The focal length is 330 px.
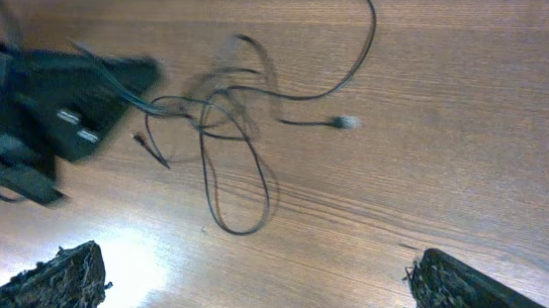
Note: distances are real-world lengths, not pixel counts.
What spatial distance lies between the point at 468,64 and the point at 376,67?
0.111 meters

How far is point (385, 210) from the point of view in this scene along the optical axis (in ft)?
1.420

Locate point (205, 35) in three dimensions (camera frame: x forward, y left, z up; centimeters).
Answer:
(53.3, 11.4, 19.6)

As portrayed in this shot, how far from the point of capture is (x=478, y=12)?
41.5 cm

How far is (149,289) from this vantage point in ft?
1.750

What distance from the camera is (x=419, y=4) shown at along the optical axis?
43.6 centimetres

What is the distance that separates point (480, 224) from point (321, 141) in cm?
21.7

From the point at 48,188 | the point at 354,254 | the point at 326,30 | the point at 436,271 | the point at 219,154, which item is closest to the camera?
the point at 436,271

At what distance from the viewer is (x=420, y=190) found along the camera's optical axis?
1.385 feet

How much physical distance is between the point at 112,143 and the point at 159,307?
289 mm

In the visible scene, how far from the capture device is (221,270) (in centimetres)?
49.7

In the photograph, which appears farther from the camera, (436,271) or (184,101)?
(184,101)

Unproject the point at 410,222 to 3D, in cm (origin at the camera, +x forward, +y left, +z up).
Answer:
(42.3, -17.3, -8.7)

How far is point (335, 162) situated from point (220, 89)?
0.212 metres

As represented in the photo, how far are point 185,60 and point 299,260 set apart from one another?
0.365 metres

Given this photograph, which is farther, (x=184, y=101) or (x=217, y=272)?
(x=184, y=101)

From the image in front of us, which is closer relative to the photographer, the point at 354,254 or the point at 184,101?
the point at 354,254

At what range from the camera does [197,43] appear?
1.760 feet

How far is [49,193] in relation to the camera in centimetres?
20.3

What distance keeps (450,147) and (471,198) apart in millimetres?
65

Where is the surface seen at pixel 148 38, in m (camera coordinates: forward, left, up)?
(0.569, 0.225, 0.205)

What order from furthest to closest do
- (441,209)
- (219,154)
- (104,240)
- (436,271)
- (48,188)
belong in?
(104,240) → (219,154) → (441,209) → (48,188) → (436,271)

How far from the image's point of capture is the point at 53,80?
0.188 meters
